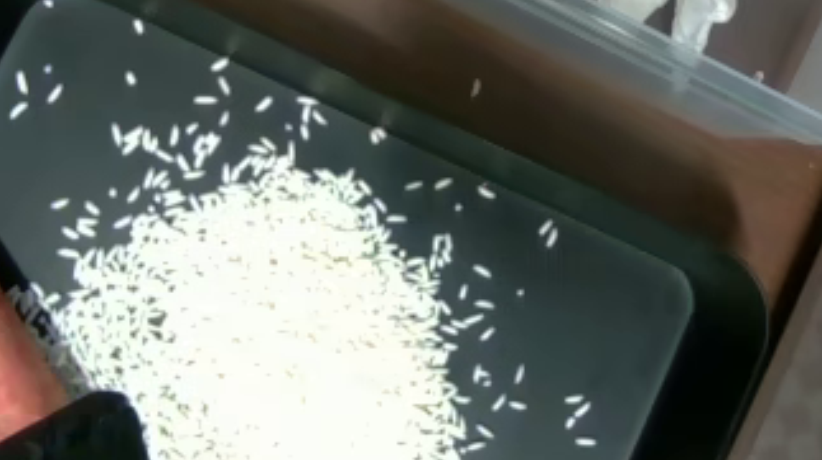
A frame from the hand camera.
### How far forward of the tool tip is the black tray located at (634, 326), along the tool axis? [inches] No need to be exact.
Looks like 7 inches.

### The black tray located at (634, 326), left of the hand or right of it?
Right, I think.

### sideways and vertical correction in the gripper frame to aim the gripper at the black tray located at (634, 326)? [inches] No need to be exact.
Move the gripper 1 inch to the right and 5 inches down.

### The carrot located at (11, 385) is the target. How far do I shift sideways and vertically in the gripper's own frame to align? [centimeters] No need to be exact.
Aligning the claw with the carrot located at (11, 385) in the gripper frame takes 15 centimeters to the left and 10 centimeters down.

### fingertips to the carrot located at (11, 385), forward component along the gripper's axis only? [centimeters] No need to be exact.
11 centimeters.

